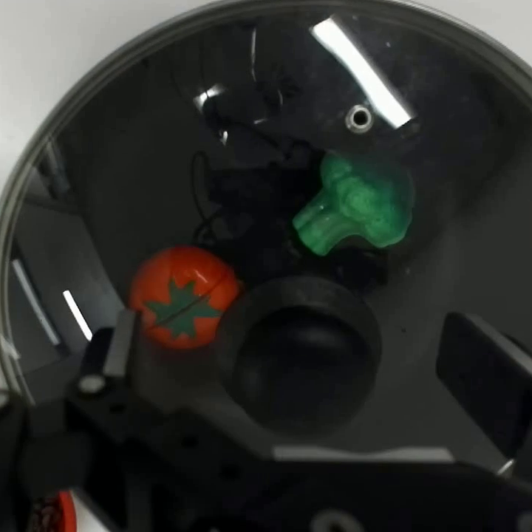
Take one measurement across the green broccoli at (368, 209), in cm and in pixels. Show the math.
Physical size ≈ 5.0 cm
Endpoints: (309, 201), (411, 215)
Size in pixels = √((411 − 309)² + (215 − 201)²) = 103 px
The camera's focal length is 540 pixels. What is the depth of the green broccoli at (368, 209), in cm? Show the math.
Depth = focal length × physical size ÷ size in pixels = 540 × 5.0 ÷ 103 = 26.2 cm
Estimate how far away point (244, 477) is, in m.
0.083
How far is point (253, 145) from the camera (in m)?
0.294
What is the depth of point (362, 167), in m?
0.268
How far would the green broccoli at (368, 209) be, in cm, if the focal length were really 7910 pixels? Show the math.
Depth = focal length × physical size ÷ size in pixels = 7910 × 5.0 ÷ 103 = 384.0 cm
